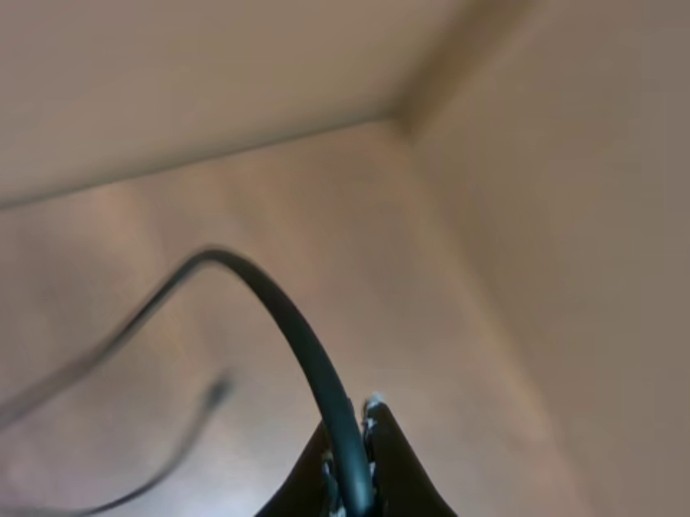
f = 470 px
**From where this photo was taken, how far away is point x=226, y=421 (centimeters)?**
Point x=226, y=421 sits about 48.5 cm away.

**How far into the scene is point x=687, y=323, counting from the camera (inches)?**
Estimated at 17.2 in.

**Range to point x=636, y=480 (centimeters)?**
Somewhere near 54.3 cm.

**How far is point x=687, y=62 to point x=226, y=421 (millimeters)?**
537 mm or so.

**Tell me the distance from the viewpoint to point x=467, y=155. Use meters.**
0.598 m.

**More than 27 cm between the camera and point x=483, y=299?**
yes

